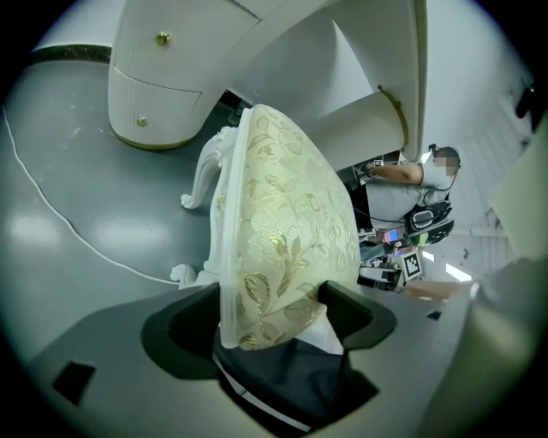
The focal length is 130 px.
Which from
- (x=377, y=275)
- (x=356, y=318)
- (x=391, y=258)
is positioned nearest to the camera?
(x=356, y=318)

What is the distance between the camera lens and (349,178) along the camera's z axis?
96.9 cm

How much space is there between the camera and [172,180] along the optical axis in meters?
0.38

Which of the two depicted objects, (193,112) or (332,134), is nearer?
(193,112)

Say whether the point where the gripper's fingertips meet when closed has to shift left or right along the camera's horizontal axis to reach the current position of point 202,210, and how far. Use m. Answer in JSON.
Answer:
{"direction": "left", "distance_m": 0.264}

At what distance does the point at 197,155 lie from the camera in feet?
1.50

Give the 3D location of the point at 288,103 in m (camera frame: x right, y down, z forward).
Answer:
(0.091, -0.736, 0.655)

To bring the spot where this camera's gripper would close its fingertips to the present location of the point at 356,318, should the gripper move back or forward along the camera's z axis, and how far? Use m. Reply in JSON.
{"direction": "back", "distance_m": 0.047}

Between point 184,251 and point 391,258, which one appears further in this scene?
point 184,251

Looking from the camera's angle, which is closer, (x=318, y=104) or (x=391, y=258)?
(x=391, y=258)

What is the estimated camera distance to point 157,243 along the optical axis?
0.31 m

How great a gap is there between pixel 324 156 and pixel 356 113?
0.23 meters

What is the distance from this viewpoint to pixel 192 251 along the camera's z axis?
0.38 m

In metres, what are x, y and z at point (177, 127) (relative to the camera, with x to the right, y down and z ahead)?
(-0.313, -0.298, 0.312)

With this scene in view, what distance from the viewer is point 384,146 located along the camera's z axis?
0.42 meters

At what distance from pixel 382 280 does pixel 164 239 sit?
596 mm

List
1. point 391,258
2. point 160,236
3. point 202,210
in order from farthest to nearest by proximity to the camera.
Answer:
point 202,210 → point 160,236 → point 391,258

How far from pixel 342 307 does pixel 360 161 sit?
69.8cm

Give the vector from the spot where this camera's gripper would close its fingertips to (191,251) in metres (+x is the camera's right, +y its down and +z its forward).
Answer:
(-0.278, 0.055, 0.266)

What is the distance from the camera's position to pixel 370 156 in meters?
0.50

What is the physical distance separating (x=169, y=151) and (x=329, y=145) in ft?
2.16

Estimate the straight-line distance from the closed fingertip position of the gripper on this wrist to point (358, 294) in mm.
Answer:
63

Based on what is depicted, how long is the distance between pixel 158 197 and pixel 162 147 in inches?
7.58

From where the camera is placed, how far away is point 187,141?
43.0cm

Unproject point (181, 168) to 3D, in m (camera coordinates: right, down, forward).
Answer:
(-0.343, -0.188, 0.407)

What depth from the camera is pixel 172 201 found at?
1.207 feet

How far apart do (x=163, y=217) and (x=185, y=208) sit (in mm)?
77
